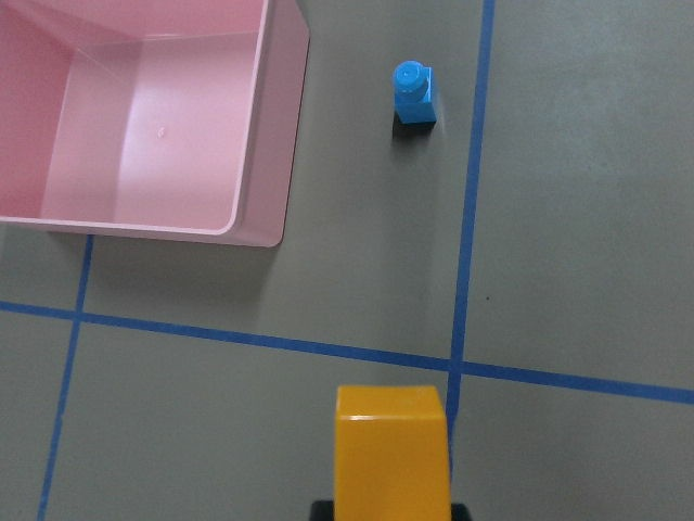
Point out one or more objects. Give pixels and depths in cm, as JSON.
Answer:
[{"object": "orange block", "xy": [390, 449], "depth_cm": 14.3}]

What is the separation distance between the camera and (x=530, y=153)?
0.41m

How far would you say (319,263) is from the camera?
45.3 centimetres

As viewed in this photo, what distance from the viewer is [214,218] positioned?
1.617ft

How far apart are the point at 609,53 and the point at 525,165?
0.369 ft

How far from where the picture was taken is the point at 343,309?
1.442 ft

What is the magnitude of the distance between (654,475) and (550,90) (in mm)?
303

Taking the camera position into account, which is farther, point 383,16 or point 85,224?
point 383,16

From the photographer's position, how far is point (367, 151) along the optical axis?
457 mm

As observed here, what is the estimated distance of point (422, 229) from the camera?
42.9cm

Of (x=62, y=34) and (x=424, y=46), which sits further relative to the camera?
(x=62, y=34)

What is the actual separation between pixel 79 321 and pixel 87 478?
0.15 m

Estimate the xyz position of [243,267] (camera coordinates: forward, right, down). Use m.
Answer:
(0.476, -0.100, 0.008)

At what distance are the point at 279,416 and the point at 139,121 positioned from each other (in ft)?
1.14

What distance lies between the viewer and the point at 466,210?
421mm

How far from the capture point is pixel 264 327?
46.0cm

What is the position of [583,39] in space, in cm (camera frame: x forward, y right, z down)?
(41.5, 19.5, -18.2)
